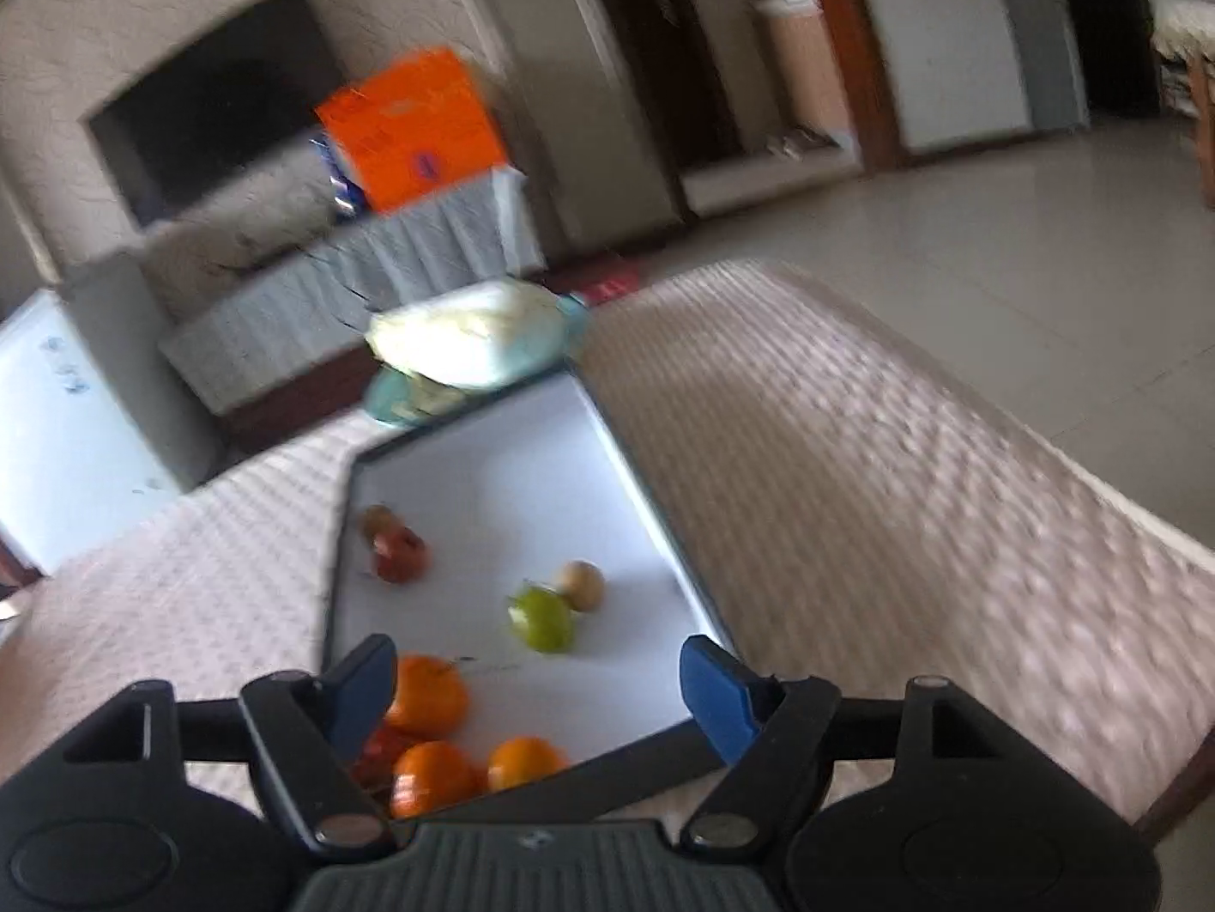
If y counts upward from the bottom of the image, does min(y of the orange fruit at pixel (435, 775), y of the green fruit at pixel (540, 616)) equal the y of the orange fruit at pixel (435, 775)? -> yes
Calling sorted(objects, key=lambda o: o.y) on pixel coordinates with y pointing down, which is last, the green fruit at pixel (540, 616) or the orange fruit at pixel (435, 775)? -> the orange fruit
